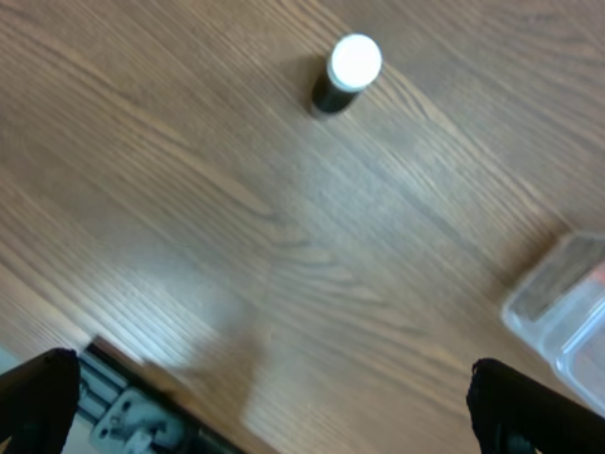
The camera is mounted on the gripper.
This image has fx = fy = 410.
<question>how far left or right do the fingers have to go to be in line with the container at [589, 309]
Use meters.</question>
<answer>right by 0.224 meters</answer>
